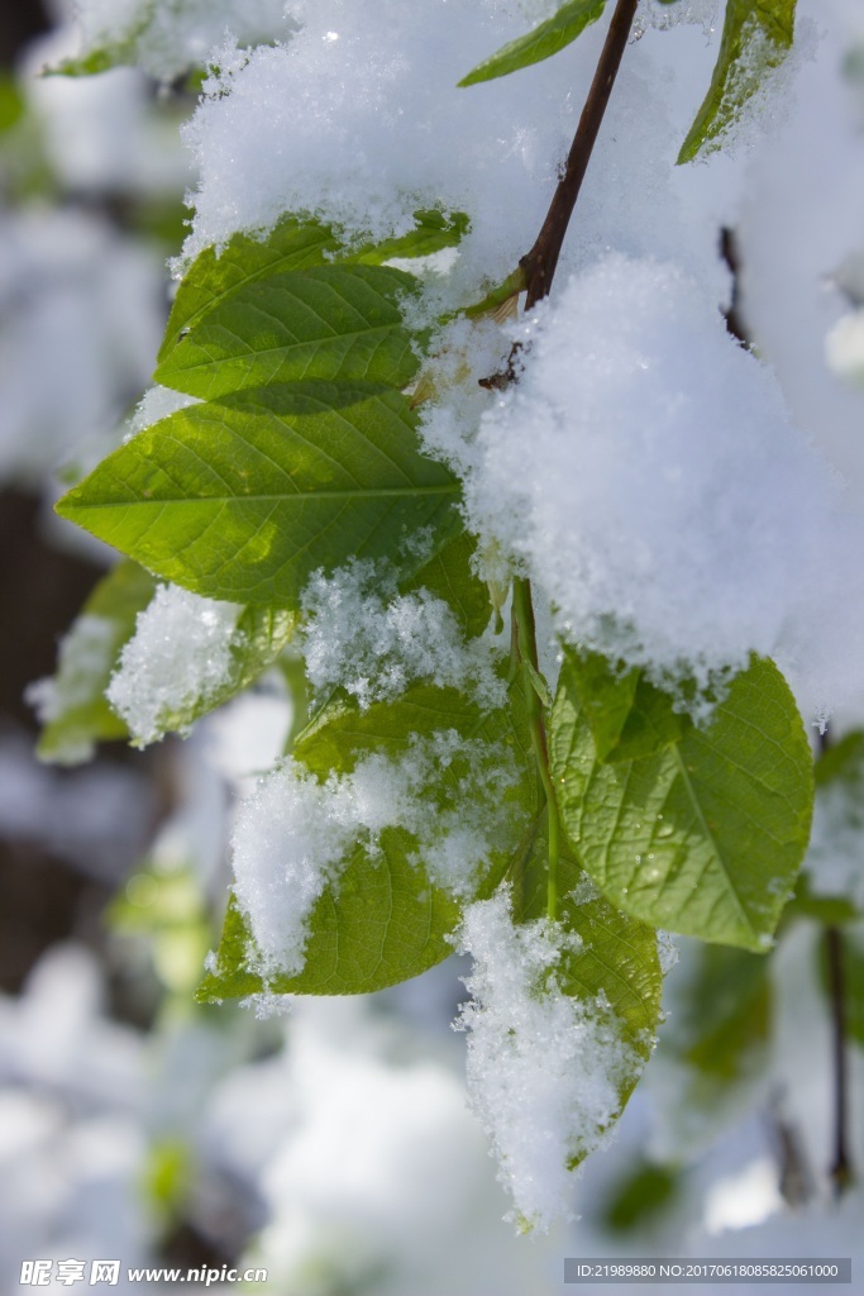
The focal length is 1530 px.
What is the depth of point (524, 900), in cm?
23.9
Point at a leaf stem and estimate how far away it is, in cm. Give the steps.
Pixel: (536, 727)
Edges: (519, 577), (557, 914)
Size in pixels = √((557 - 519)² + (914 - 577)²) = 339 px
Real size ≈ 5.2 cm
Distance = focal length · real size / size in pixels = 1530 · 5.2 / 339 = 23.5 cm
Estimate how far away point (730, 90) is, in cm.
23.6
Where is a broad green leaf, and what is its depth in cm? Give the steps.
Pixel: (271, 491)
Edges: (57, 510), (449, 476)
Size in pixels = √((449 - 57)² + (510 - 476)²) = 393 px
Real size ≈ 5.9 cm
Distance = focal length · real size / size in pixels = 1530 · 5.9 / 393 = 23.0 cm
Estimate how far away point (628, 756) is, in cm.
21.0
